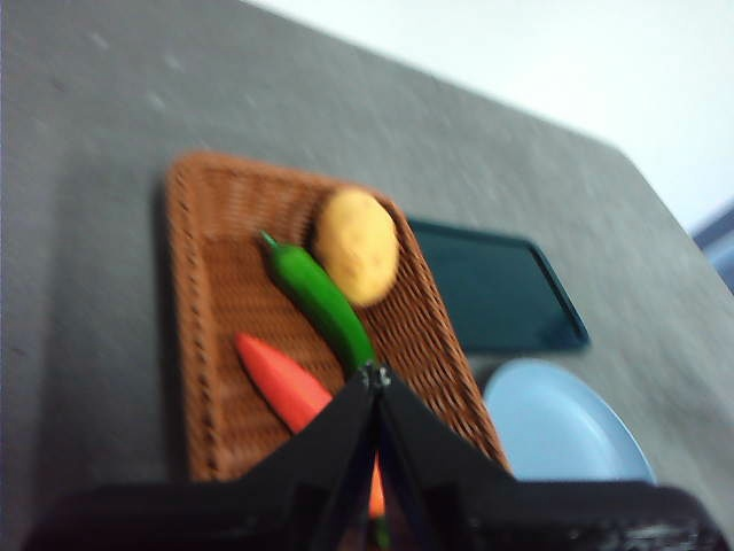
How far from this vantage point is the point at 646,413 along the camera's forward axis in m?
0.579

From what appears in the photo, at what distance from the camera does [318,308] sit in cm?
37.2

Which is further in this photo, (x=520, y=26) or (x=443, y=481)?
(x=520, y=26)

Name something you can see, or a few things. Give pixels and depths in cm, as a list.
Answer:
- round yellow fruit (357, 246): 38.1 cm
- carrot (286, 380): 32.0 cm
- wicker basket (205, 343): 27.6 cm
- green pepper (322, 302): 37.1 cm

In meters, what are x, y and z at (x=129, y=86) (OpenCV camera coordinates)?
(-0.218, -0.168, 0.463)

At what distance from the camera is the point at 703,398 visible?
66.8 centimetres

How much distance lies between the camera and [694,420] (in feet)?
2.047

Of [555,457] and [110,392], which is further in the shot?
[555,457]

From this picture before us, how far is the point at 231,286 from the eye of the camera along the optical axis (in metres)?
0.374

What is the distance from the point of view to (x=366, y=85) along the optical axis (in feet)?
2.341

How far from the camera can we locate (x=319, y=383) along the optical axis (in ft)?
1.085

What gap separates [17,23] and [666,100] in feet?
3.661

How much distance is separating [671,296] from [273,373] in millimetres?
718

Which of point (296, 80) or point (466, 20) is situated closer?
point (296, 80)

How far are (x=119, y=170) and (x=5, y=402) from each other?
0.645 ft

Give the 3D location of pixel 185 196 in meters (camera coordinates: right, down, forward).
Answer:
(-0.120, -0.050, 0.329)

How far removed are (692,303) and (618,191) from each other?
264mm

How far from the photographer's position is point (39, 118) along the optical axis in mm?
390
